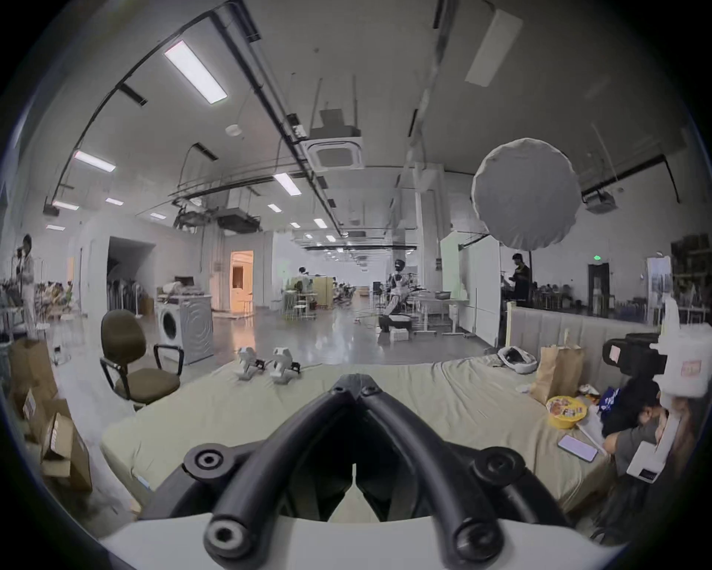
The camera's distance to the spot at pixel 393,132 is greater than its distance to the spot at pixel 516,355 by 3.63 metres.
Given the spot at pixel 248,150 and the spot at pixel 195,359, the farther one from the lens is the spot at pixel 248,150.
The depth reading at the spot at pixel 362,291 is 7.10 metres.
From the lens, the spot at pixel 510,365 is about 0.96 metres away.
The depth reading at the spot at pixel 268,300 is 6.73 metres.
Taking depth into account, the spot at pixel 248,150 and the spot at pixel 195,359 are 5.82 metres apart.
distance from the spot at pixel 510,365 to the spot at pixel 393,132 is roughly 5.87 metres
